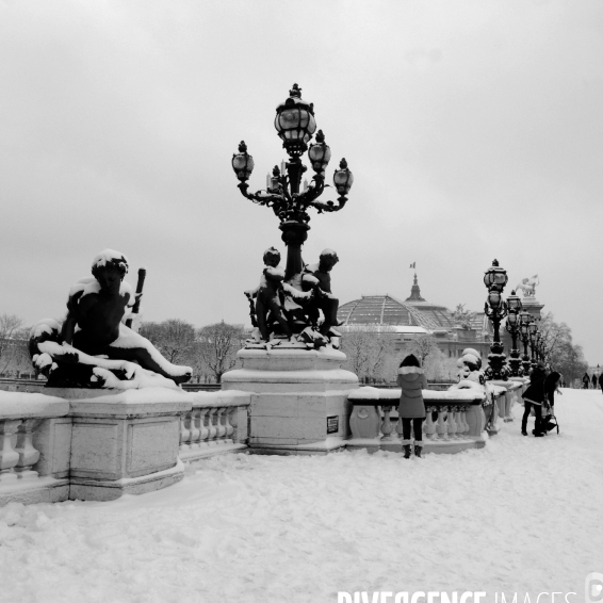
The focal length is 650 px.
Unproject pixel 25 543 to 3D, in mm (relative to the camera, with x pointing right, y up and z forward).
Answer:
(-1971, -1728, 4589)

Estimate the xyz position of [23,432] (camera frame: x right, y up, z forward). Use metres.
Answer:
(-2.59, -1.22, 6.00)

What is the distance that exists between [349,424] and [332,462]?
181 cm

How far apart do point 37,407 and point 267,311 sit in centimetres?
579

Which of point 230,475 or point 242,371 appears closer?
point 230,475

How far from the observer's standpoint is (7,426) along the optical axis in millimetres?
5758

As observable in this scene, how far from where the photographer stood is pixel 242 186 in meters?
12.0

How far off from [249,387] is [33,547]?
6.12 metres

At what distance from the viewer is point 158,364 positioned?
7.20 meters

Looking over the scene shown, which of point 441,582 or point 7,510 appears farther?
point 7,510

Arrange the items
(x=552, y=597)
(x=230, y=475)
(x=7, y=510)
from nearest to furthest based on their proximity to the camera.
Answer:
(x=552, y=597)
(x=7, y=510)
(x=230, y=475)

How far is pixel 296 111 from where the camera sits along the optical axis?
38.4ft

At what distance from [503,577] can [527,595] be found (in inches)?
13.0

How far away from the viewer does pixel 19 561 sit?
13.8ft

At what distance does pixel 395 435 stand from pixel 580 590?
6549 mm

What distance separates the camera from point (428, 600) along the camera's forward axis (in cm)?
393

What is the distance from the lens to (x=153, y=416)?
6.63 m

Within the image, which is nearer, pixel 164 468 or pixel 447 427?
pixel 164 468

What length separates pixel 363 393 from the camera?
1086 cm

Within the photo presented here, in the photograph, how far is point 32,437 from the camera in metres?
6.09

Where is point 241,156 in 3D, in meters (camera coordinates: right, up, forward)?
(-1.12, 2.72, 12.10)

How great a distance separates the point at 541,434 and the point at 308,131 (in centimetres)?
888

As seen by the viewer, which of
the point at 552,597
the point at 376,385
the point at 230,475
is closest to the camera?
the point at 552,597
